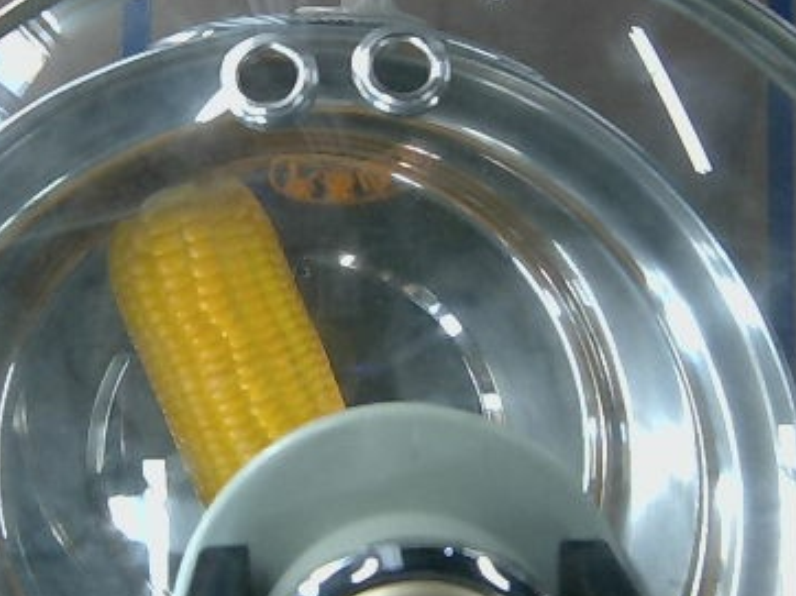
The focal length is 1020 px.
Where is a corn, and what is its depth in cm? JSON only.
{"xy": [225, 341], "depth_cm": 26.1}
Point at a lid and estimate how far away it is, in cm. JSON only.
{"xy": [572, 201], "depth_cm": 24.2}
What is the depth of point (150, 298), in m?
0.266
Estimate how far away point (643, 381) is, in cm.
25.4
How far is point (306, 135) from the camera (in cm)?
24.1
